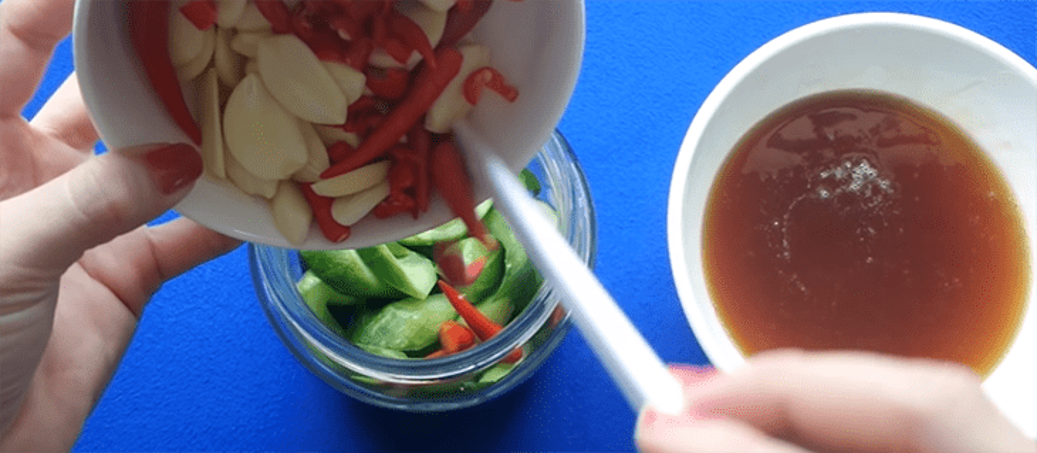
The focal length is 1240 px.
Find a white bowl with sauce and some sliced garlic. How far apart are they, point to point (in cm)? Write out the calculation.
White bowl with sauce: at (889, 70), depth ≈ 35.2 cm
Sliced garlic: at (212, 125), depth ≈ 28.1 cm
Difference in the image plane ≈ 17.5 cm
Depth difference = 35.2 - 28.1 = 7.1 cm
Distance = √(difference in the image plane² + depth difference²) = √(17.5² + 7.1²) = 18.9 cm
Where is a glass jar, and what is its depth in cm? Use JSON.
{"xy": [448, 369], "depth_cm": 33.4}
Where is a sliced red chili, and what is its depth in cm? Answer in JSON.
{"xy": [404, 111], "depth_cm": 28.8}
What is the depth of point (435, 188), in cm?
29.6
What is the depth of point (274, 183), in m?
0.292
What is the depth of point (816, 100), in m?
0.358
